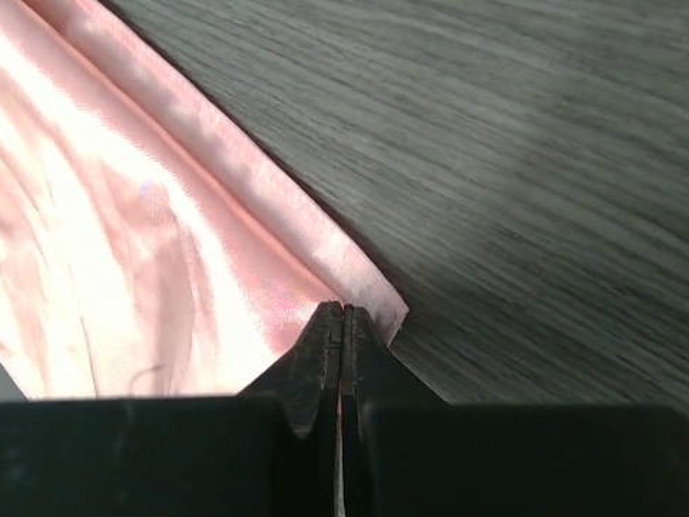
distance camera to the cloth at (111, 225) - 22.5 cm
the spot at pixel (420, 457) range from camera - 3.3 cm
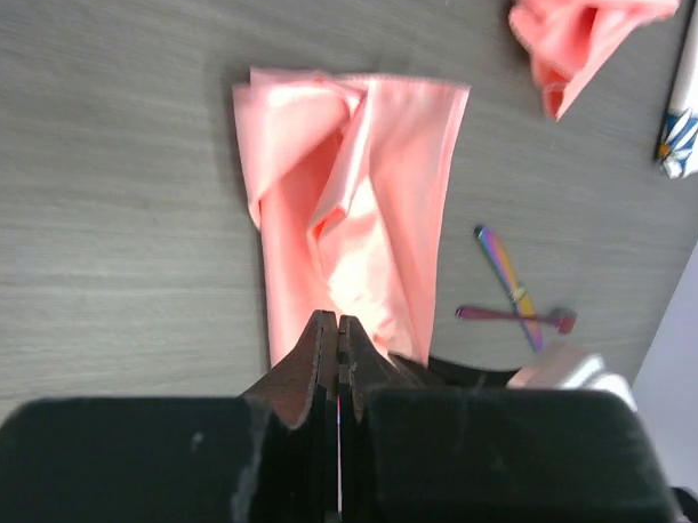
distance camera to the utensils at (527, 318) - 46.9 cm
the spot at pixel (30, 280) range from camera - 22.0 cm
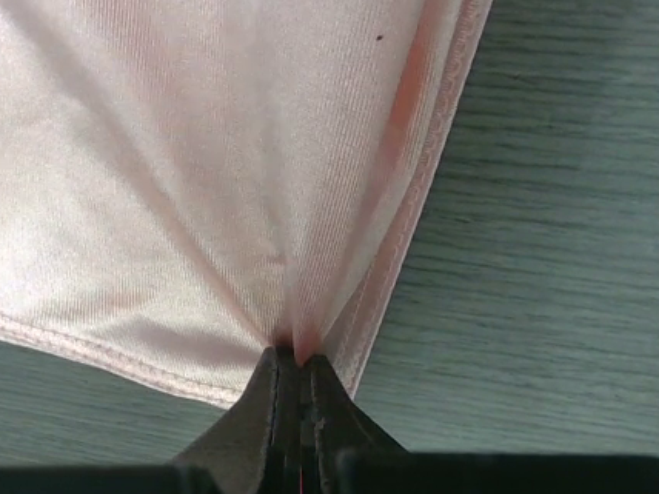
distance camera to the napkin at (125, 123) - 13.5 cm
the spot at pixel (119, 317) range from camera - 15.8 cm
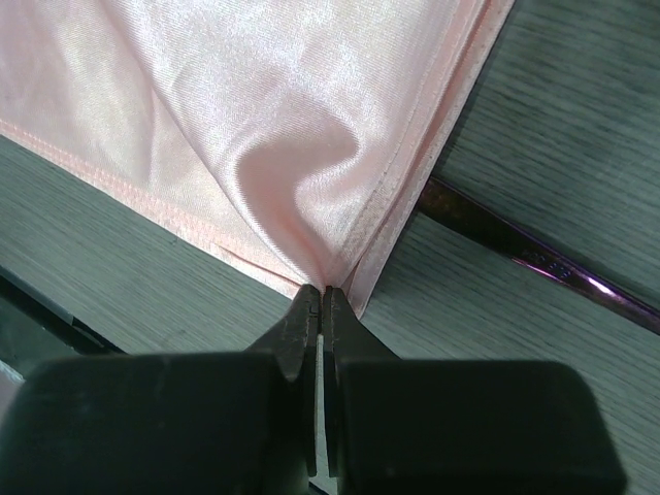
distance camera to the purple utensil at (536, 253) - 11.2 cm
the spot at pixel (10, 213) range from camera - 24.0 cm
